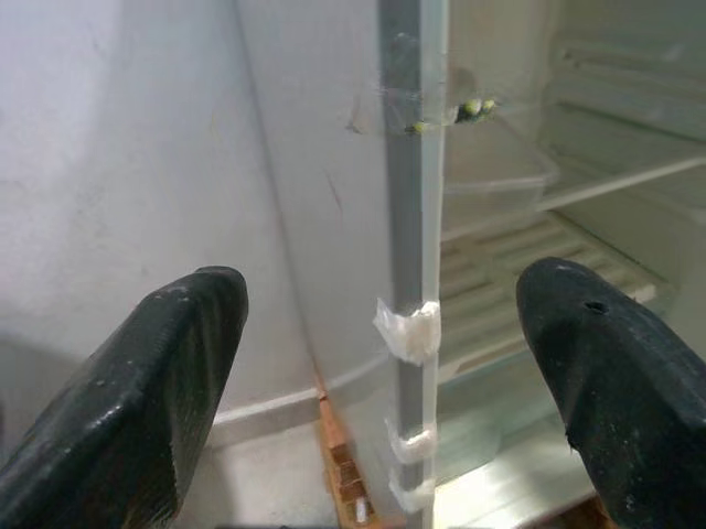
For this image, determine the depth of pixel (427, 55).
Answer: 18 centimeters
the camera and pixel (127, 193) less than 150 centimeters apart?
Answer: yes
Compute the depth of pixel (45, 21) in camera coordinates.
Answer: 50 centimeters
